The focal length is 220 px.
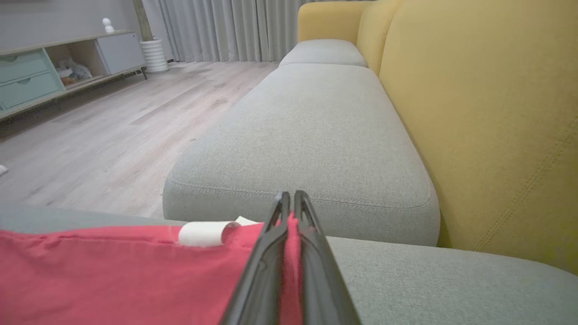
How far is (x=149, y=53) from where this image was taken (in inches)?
102.44

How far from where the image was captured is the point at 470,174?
382mm

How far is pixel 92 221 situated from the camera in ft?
1.029

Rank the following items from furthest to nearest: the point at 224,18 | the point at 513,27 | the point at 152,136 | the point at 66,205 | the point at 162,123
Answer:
the point at 224,18 > the point at 162,123 > the point at 152,136 > the point at 66,205 > the point at 513,27

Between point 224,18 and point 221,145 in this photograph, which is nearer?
point 221,145

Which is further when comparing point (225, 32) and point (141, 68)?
point (225, 32)

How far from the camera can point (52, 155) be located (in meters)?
1.203

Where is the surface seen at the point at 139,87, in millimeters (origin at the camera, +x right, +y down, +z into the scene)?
(-1543, -956, 2252)

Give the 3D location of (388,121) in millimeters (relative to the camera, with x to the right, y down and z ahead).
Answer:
(266, -159, 597)

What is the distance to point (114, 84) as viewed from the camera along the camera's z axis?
2430 mm

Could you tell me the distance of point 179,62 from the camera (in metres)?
3.265

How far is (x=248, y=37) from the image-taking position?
3056mm

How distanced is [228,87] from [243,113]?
5.727 ft

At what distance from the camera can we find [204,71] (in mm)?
2781

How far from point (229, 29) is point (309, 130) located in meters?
3.306

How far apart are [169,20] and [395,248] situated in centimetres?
407.7

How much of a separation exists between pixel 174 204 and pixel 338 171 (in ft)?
1.075

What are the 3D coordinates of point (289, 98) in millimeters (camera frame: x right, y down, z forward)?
(0, -264, 711)

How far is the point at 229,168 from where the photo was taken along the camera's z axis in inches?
17.22

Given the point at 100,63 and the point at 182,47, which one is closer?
the point at 100,63

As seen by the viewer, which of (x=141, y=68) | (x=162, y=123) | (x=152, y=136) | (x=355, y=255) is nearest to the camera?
(x=355, y=255)

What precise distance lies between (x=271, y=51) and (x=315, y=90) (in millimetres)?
2817

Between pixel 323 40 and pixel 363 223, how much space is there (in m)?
2.113
